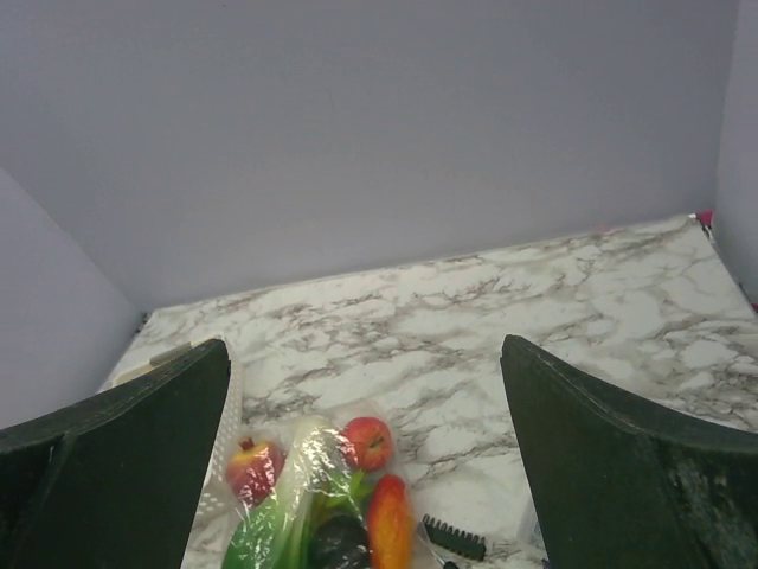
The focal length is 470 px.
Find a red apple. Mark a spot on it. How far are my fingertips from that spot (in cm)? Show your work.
Where the fingertips would meet: at (363, 348), depth ≈ 14.9 cm
Red apple: at (367, 439), depth ≈ 54.0 cm
Forward = object depth - fingertip depth = 54.0 - 14.9 = 39.1 cm
Right of the fingertips ≈ -1.1 cm
Down from the fingertips ≈ 15.7 cm
Distance = √(forward² + right² + down²) = √(39.1² + (-1.1)² + 15.7²) = 42.1 cm
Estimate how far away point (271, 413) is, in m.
0.724
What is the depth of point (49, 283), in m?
0.921
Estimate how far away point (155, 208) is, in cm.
89.8
